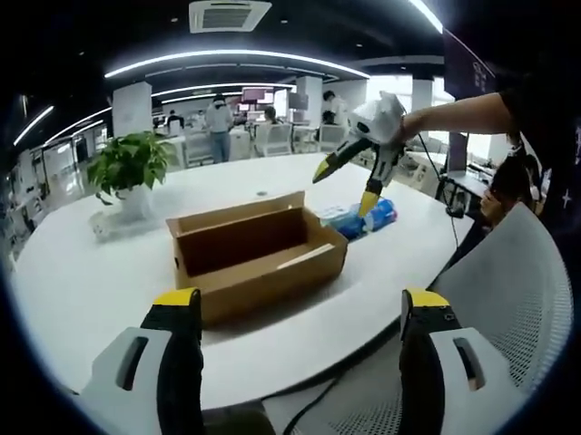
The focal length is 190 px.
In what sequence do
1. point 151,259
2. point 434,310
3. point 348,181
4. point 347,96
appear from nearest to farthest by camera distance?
1. point 434,310
2. point 151,259
3. point 348,181
4. point 347,96

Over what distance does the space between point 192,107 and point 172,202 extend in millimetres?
6590

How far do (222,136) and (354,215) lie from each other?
285.1 centimetres

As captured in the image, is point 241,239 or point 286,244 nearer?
point 241,239

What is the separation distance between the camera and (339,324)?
0.274 m

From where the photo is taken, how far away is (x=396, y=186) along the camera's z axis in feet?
2.845

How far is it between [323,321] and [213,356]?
0.614 feet

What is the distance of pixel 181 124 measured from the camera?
451.0 centimetres

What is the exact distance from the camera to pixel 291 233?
1.471ft

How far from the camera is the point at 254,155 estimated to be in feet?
10.552

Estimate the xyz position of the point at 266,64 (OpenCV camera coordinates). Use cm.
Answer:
(-94.2, -439.2, 446.0)

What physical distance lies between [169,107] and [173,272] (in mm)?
7092

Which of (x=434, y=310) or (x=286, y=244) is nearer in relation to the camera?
(x=434, y=310)

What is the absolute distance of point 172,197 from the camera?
67.8 cm

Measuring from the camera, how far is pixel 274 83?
588.0 cm

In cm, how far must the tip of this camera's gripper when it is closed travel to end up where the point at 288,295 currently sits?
21.3

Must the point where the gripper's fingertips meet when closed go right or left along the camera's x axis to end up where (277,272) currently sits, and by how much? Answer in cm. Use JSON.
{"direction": "left", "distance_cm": 2.7}

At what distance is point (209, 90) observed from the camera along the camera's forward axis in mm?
5170

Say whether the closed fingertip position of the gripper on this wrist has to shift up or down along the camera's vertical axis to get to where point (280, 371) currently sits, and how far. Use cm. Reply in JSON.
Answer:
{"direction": "down", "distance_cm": 17.3}

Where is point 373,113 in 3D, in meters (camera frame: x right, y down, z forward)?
(0.108, -0.141, 0.236)

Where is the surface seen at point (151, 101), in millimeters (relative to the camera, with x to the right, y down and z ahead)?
(-4467, -3381, 3823)

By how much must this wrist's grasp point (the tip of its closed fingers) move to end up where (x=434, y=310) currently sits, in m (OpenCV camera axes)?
(0.075, 0.002, -0.051)

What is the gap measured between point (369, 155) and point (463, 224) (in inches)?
136.67

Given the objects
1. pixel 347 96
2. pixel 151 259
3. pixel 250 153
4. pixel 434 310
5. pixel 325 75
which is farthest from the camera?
pixel 347 96

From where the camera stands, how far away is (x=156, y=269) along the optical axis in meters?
0.341

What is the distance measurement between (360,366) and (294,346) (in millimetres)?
111
